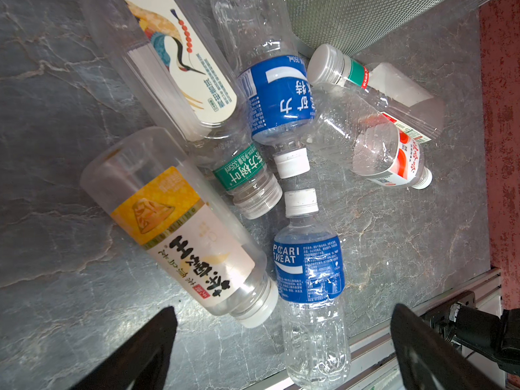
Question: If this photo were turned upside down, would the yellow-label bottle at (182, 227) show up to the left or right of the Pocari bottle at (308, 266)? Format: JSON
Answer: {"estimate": "right"}

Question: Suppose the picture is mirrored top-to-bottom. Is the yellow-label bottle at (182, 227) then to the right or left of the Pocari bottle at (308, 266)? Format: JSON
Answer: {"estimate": "left"}

